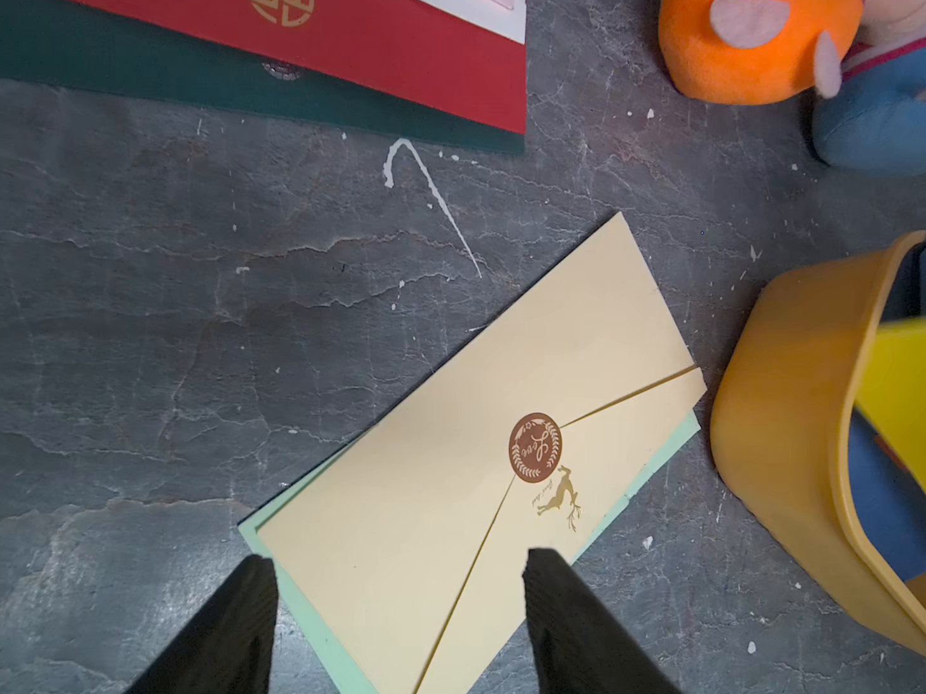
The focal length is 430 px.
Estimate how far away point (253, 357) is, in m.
0.157
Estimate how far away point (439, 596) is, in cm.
18.0
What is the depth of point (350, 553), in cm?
16.8
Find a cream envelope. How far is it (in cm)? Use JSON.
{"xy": [452, 471], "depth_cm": 18.5}
